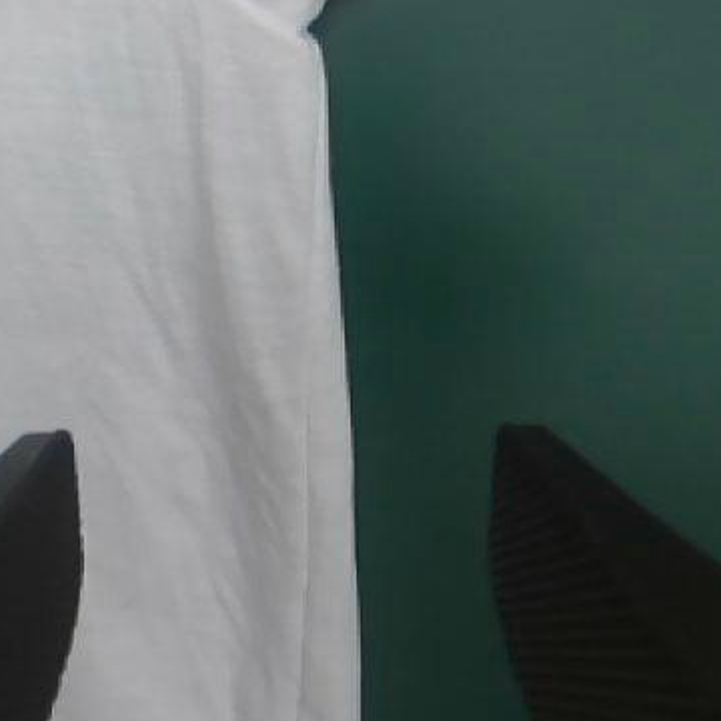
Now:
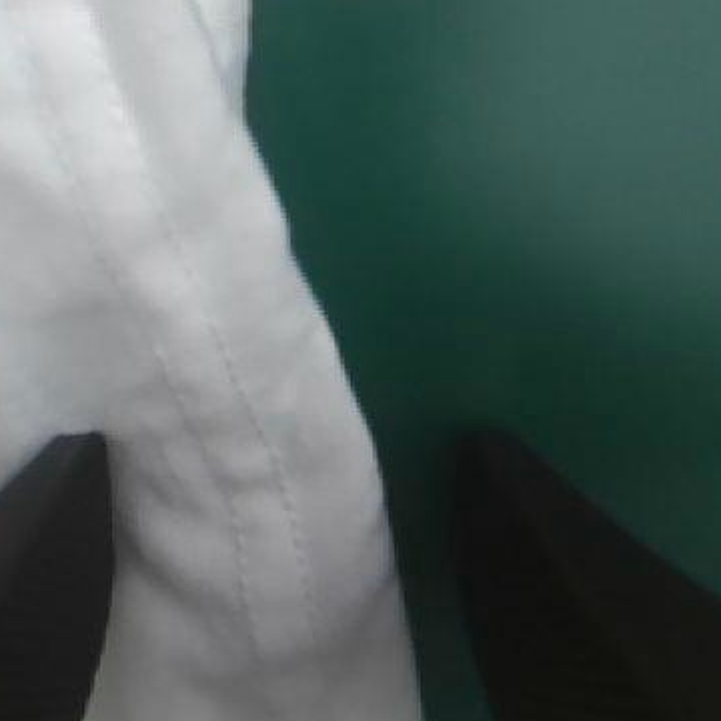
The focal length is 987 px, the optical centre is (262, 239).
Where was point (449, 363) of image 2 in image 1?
[601, 414]
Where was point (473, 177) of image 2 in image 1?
[625, 303]
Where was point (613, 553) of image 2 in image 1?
on the gripper
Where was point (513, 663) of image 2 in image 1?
on the gripper
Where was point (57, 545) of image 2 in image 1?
on the gripper
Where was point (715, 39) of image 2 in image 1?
out of view
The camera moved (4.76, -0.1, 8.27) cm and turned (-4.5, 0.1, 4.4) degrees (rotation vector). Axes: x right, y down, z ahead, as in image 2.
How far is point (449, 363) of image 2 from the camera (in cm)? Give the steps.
Match in image 1: (601, 414)
Lens distortion: small
Without the rotation = (601, 414) rotated by (4.5, -0.1, -4.4) degrees = (605, 309)
Disparity in x = 605 - 449 = 156 px
Pixels from centre = 605 - 262 = 343 px
Depth = (focal length * move right - pixels from centre * move ahead) / disparity = (987 * 4.76 - 343 * 8.27) / 156 = (4698.12 - 2836.61) / 156 = 1861.51 / 156 = 11.9 cm
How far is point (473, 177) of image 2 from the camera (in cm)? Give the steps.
Match in image 1: (625, 303)
Lens distortion: small
Without the rotation = (625, 303) rotated by (4.5, -0.1, -4.4) degrees = (624, 198)
Disparity in x = 624 - 473 = 151 px
Pixels from centre = 624 - 262 = 362 px
Depth = (focal length * move right - pixels from centre * move ahead) / disparity = (987 * 4.76 - 362 * 8.27) / 151 = (4698.12 - 2993.74) / 151 = 1704.38 / 151 = 11.3 cm
